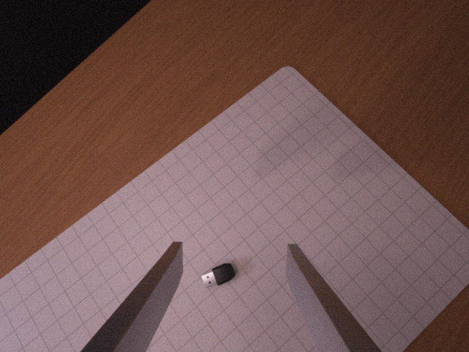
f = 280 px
Horizontal alignment with the plug requires moving which way, left or right? left
How far should you strafe to line up with the spot at pixel (445, 177)? Round it. Don't use digits. right nine inches
what in-plane offset gets the end effector aligned with the spot at pixel (435, 43) in the wrist cam view
Round it. Don't use digits. right ten inches, up seven inches
How far ahead along the tool axis is the plug from the TCP? Round it. Don't use digits. four inches
sideways move needed to align with the spot at pixel (16, 208)? Round it. Don't use digits. left ten inches
How far past the fingertips, in the pointing direction, is the spot at pixel (16, 208)? Round it. Don't use digits. six inches
